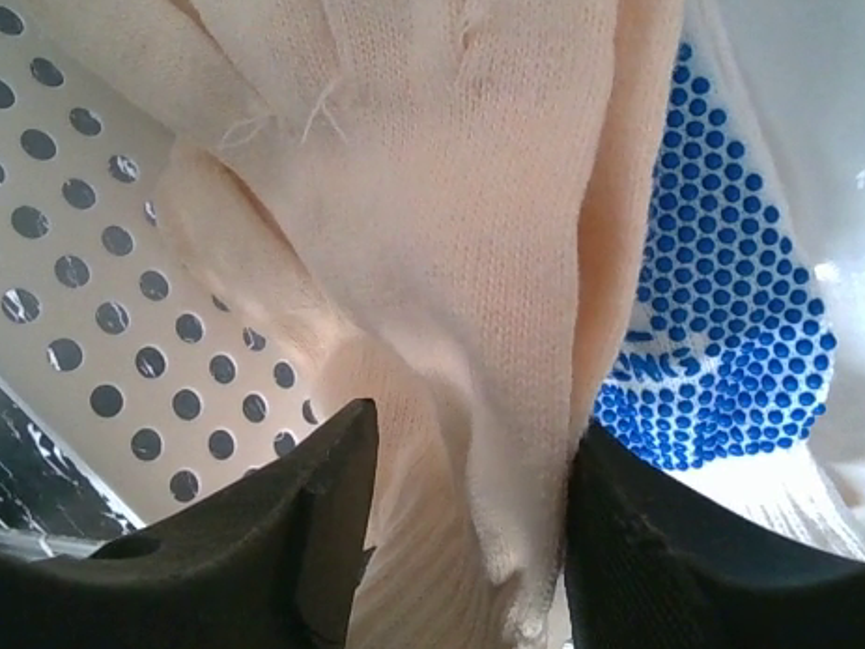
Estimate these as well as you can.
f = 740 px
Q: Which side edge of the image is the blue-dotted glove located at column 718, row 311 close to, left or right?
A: Right
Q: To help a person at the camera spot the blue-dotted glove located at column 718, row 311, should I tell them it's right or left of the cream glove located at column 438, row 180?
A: Right
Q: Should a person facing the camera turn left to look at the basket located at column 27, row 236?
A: No
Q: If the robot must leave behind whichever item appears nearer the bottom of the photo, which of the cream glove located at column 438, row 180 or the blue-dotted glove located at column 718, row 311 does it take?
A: The cream glove
